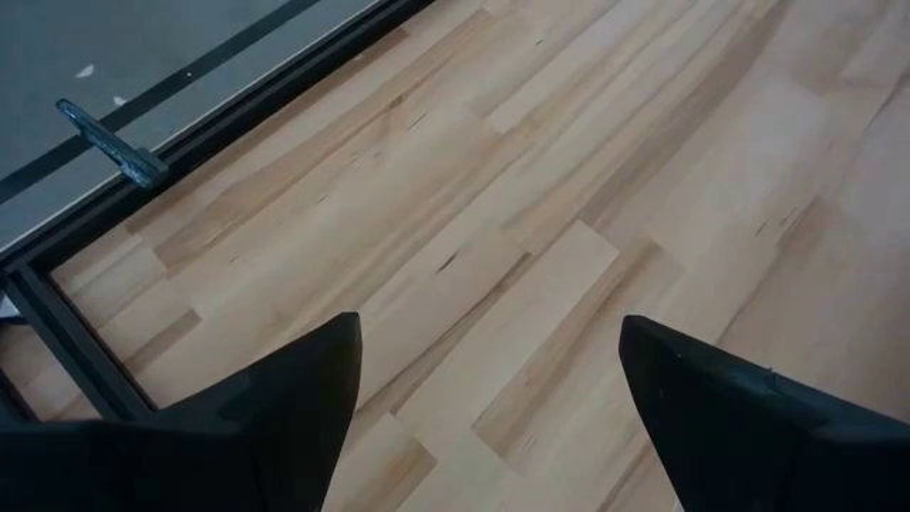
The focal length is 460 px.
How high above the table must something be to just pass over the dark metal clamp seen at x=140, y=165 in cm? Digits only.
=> 4.8
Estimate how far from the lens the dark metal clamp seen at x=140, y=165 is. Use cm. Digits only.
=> 33.9
